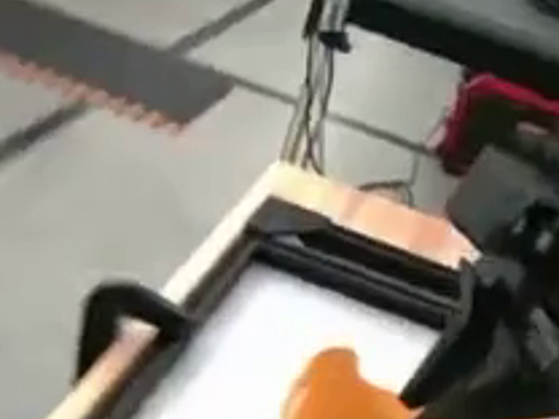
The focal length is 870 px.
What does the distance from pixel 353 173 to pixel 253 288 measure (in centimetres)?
203.7

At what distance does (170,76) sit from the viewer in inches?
119.61

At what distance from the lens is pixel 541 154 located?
15.04 inches

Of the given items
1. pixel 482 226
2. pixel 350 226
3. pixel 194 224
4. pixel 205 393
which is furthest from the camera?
pixel 194 224

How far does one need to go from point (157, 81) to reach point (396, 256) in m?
2.341

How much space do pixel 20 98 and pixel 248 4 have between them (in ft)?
4.460

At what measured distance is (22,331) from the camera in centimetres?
184.1

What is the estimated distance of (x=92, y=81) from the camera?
9.441 feet

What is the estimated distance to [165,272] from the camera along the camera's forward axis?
2.117 meters

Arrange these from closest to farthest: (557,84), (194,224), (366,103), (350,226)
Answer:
(350,226) → (557,84) → (194,224) → (366,103)

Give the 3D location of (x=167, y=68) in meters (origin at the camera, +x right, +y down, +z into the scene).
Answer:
(-0.376, -0.474, 3.081)

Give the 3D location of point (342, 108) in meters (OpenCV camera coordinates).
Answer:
(0.219, -0.336, 3.018)

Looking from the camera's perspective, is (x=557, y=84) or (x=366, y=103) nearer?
(x=557, y=84)

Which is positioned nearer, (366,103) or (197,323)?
(197,323)

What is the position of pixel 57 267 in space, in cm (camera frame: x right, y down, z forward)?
(-51.1, 13.8, 205.0)

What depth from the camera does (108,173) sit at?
244.4cm

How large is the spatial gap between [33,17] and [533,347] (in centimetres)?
308.5

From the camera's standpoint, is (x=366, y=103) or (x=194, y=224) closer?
(x=194, y=224)

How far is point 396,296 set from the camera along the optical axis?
68.9 centimetres

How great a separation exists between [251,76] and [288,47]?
1.221 ft

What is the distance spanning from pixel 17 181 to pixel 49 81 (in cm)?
60.5

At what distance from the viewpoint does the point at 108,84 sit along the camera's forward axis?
2887mm

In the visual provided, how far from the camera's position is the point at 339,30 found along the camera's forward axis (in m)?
1.050
